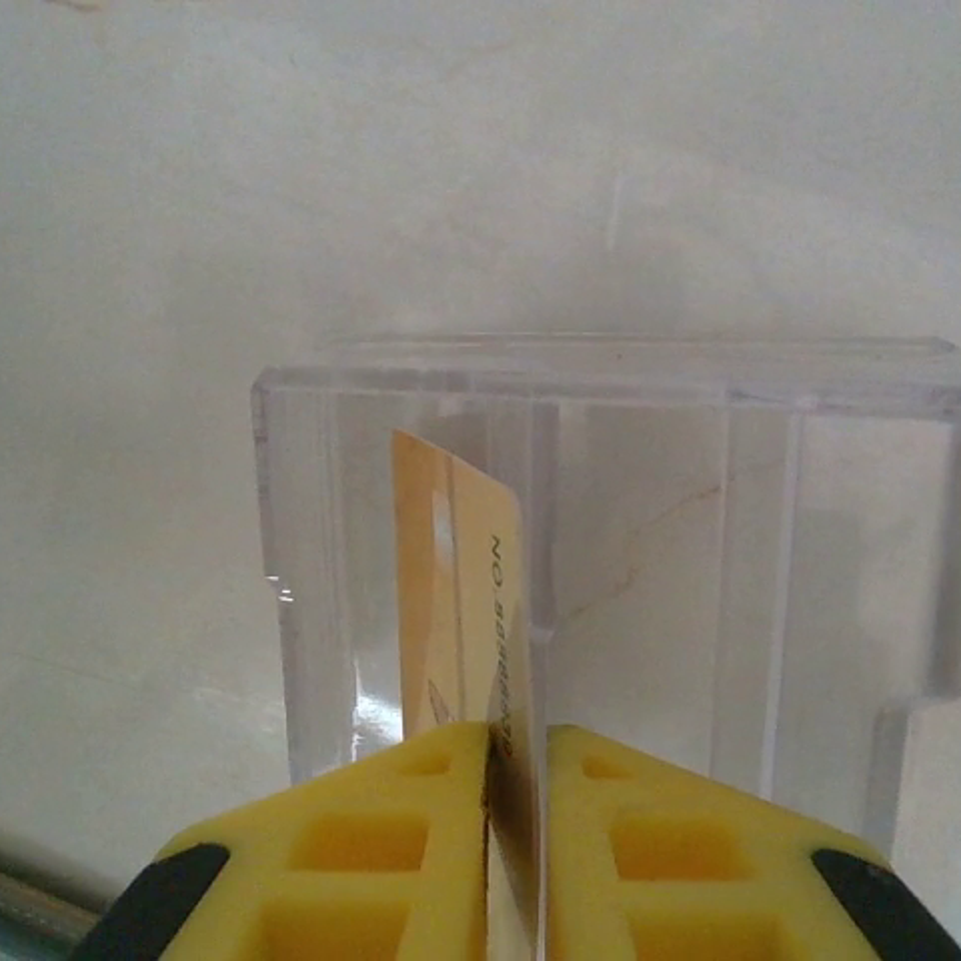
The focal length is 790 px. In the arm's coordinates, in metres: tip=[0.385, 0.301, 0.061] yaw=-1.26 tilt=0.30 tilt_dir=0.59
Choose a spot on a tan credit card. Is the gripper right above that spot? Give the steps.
Tan credit card: at (459, 535)
Where the gripper would land: (518, 761)
Error right in the image: about -0.008 m
Error up in the image: about 0.026 m
Image right, in the arm's axes = (cos(yaw), sin(yaw)) = (cos(-1.26), sin(-1.26)) = (0.306, -0.952)
Image up, in the arm's axes = (-sin(yaw), cos(yaw)) = (0.952, 0.306)
Move = error right * image right + error up * image up = -0.008 * (0.306, -0.952) + 0.026 * (0.952, 0.306) = (0.022, 0.016) m
New position = tip + move = (0.385, 0.301) + (0.022, 0.016) = (0.407, 0.317) m
Distance to move = sqrt(0.022^2 + 0.016^2) = 0.027 m
Lined up (within 0.02 m)? 0.027 >= 0.02, so no
